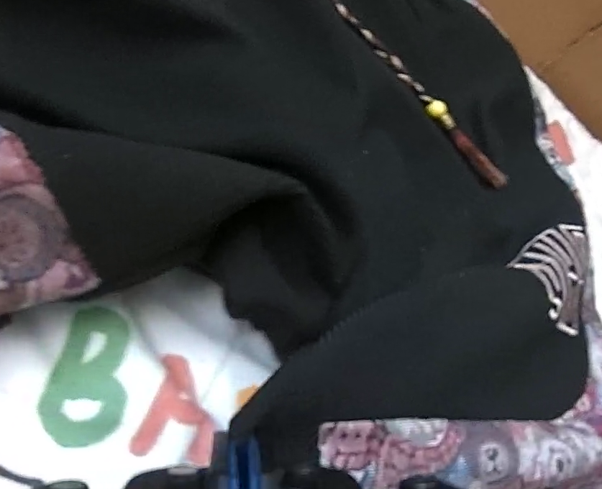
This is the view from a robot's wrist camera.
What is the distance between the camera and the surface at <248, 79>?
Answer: About 18.9 cm.
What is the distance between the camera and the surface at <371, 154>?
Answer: About 26.5 cm.
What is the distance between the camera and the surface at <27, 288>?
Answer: About 12.5 cm.
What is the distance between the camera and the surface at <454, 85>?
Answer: About 34.6 cm.
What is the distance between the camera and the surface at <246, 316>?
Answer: About 18.8 cm.
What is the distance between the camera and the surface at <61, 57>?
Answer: About 16.3 cm.
